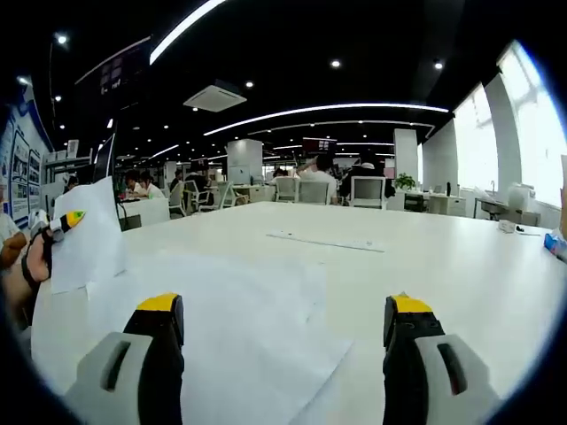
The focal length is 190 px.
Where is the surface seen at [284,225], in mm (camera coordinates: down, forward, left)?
(32, 579, -3)

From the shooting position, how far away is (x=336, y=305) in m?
0.197

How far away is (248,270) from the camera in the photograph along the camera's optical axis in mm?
290

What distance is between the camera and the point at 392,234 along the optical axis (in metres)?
0.459

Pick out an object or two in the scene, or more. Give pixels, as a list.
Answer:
- white table [443, 266]
- sheet [87, 246]

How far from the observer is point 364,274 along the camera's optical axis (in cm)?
26.2

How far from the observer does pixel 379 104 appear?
3042mm

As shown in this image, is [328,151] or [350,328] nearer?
[350,328]

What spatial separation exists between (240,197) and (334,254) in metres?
3.402

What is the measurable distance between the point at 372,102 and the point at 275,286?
13.807 ft

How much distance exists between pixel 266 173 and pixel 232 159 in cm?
105.9

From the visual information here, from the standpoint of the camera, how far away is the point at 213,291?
0.728 feet

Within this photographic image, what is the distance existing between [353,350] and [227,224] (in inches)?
21.37

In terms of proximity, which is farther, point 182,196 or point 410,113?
point 410,113

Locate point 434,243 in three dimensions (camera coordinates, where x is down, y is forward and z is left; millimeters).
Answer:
(72, 360, -387)

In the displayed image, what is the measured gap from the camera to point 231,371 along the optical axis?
105 mm

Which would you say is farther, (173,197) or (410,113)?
(410,113)

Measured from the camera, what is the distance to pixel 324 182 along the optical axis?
2.209m
